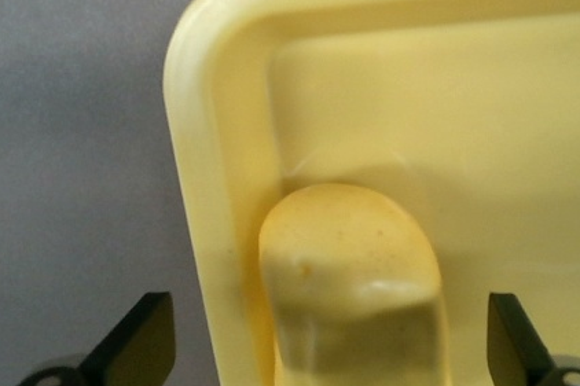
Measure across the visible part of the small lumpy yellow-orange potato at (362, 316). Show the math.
Actual size ~ 5.6 cm
Edges: (274, 328), (444, 305)
Size in the image = sqrt((444 - 274)**2 + (328 - 305)**2) = 172 px
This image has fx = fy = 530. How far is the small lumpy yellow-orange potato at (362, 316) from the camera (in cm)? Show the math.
Distance from the camera = focal length * actual size / size in the image = 530 * 5.6 / 172 = 17.3 cm
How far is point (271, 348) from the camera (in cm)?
19.6
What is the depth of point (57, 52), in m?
0.19
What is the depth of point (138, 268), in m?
0.21
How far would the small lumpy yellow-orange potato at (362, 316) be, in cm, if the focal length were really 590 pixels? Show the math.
Distance from the camera = focal length * actual size / size in the image = 590 * 5.6 / 172 = 19.2 cm
